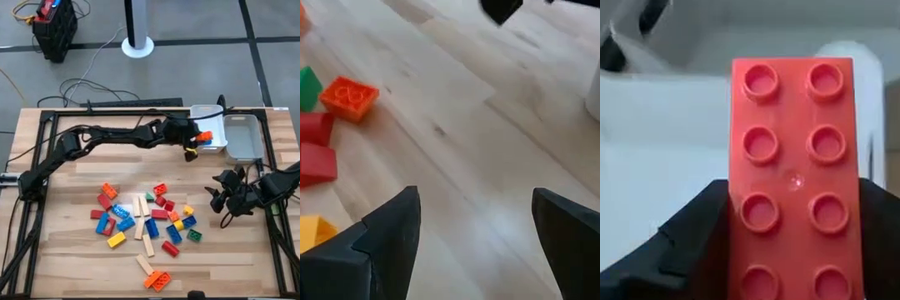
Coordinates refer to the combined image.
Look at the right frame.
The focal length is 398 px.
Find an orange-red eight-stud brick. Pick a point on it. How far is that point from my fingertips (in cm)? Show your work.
Where the fingertips would meet: pixel (787, 200), depth ≈ 11.0 cm
Orange-red eight-stud brick: pixel (792, 183), depth ≈ 9.4 cm
Ahead = object depth − fingertip depth = 9.4 − 11.0 = -1.6 cm
Right of the fingertips ≈ 0.0 cm
Down from the fingertips ≈ -0.7 cm
Straight-line distance = √(ahead² + right² + down²) = √((-1.6)² + 0.0² + (-0.7)²) = 1.7 cm
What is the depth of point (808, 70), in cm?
10.1
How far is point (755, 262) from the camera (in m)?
0.089
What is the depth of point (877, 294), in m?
0.084
